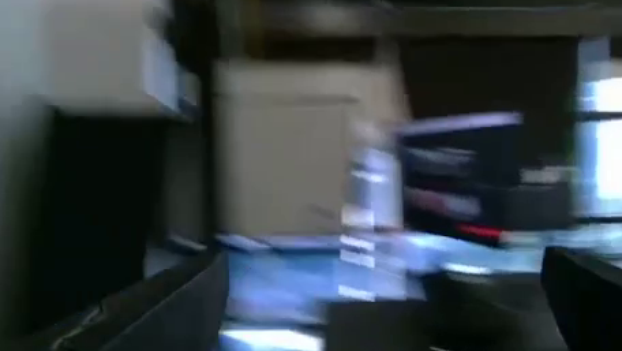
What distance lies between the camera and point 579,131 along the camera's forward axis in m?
3.115

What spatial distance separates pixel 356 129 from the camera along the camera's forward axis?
274.0cm

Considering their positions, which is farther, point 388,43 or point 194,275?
point 388,43

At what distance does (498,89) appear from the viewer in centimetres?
311.4

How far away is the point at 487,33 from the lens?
10.149 feet

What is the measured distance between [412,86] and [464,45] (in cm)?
47.7

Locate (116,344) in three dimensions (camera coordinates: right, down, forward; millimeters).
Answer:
(-28, 25, 66)

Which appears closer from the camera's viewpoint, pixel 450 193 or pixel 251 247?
pixel 450 193

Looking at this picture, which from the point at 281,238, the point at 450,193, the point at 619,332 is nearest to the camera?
the point at 619,332

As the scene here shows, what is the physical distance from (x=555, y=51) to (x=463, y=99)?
782 mm

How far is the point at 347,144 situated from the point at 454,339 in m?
2.258

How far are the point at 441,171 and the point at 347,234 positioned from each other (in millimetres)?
1679

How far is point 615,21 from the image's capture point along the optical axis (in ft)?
10.093

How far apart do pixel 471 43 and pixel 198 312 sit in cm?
337.8

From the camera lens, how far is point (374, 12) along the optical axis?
10.119 feet

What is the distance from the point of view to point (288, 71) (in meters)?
3.062

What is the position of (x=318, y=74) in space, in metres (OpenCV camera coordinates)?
(0.059, -0.693, 3.073)

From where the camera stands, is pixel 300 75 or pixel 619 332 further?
pixel 300 75

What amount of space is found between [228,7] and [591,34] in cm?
259.2

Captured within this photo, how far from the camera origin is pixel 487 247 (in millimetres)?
984

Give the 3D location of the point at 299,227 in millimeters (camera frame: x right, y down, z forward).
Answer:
(-66, 324, 2766)

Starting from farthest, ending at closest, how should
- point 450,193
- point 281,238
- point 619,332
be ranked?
1. point 281,238
2. point 450,193
3. point 619,332

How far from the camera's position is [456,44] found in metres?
3.107
